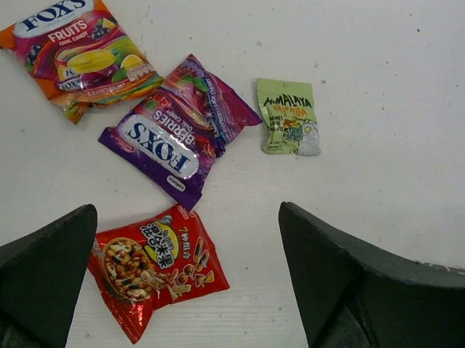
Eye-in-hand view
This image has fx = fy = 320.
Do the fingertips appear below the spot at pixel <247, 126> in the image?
Yes.
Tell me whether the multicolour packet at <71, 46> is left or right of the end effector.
Pretty sure it's left.
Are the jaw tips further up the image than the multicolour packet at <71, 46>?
No.
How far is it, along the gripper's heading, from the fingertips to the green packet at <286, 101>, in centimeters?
Close to 26.3cm.
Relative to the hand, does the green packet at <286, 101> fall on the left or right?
It's right for the green packet at <286, 101>.
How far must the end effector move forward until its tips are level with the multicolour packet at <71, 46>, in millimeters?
Estimated 241mm.
